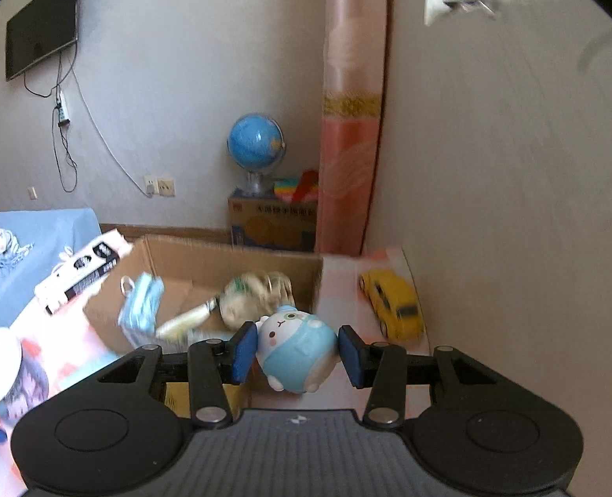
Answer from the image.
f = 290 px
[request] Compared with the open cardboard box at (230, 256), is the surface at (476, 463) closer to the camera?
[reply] yes
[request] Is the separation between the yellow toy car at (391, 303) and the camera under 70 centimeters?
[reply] yes
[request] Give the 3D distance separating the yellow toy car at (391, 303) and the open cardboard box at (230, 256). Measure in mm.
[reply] 185 millimeters
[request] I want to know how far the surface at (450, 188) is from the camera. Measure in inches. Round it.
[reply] 11 inches
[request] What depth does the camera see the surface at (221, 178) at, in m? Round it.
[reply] 1.21 meters
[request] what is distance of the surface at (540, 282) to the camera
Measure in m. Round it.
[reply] 0.14 meters
